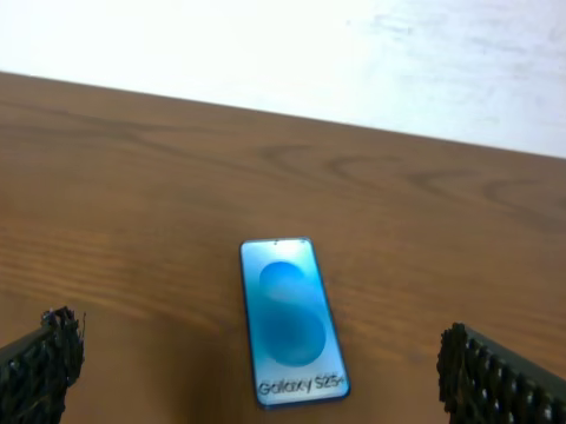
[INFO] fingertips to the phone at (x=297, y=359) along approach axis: 15.4 centimetres
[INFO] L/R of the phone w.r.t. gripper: right
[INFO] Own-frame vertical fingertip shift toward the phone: down
